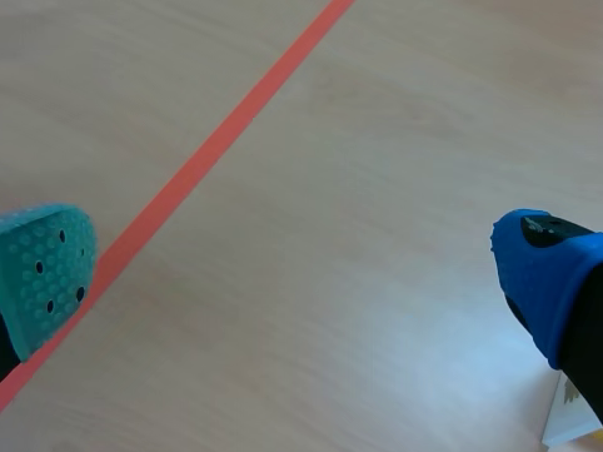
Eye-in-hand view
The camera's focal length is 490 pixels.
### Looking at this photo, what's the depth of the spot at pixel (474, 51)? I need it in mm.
Estimated at 456 mm.

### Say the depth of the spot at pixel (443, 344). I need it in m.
Somewhere near 0.308 m.

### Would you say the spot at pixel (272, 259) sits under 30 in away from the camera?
Yes

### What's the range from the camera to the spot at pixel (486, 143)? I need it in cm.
39.5 cm or so.

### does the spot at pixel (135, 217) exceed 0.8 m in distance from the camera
No

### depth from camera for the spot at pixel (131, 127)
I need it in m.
0.413 m, roughly.

